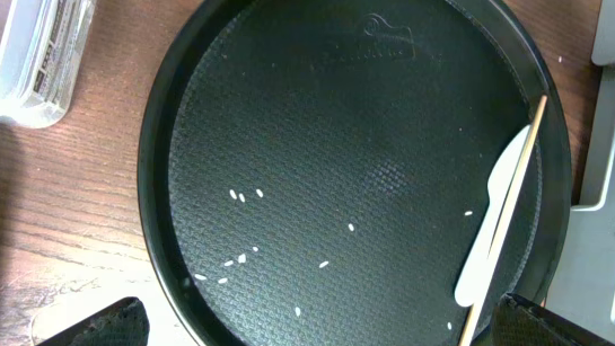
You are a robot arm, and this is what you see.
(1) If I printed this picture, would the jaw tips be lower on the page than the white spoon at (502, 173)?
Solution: Yes.
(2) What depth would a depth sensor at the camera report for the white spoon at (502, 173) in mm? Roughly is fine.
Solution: Depth: 328 millimetres.
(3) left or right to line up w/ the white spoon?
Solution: Right for the white spoon.
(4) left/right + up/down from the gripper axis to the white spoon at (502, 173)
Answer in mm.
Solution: Move 163 millimetres to the right and 62 millimetres down.
